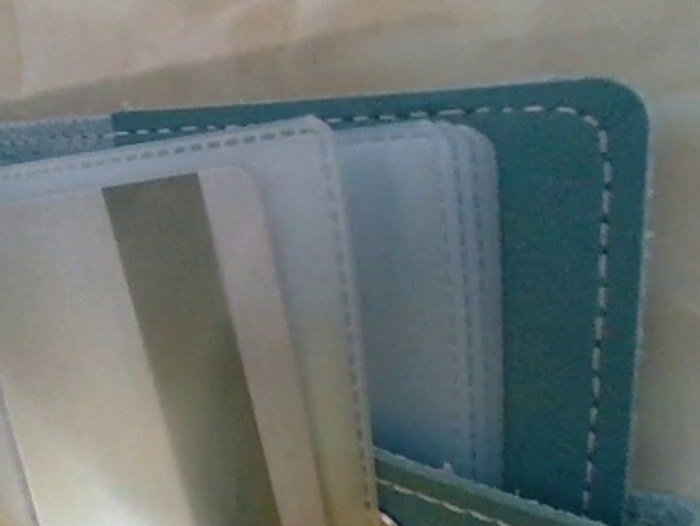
Please tell me the depth of the point at (x=504, y=32) as seen from the camera.
76 millimeters
Depth reading at the point at (x=563, y=387)?
71 millimeters
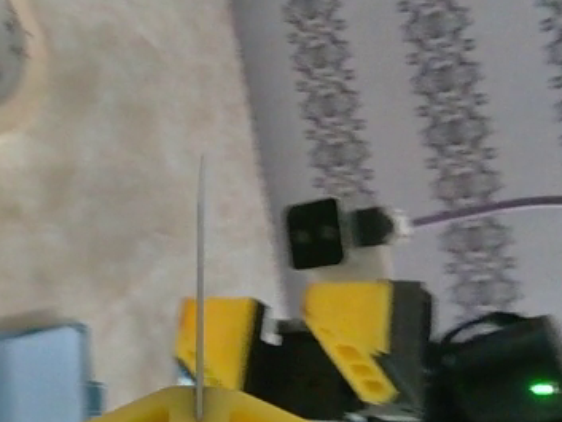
Please tell me the depth of the point at (x=110, y=320) as seen from the camera.
437 millimeters
Depth reading at the point at (x=312, y=31)?
754 millimeters
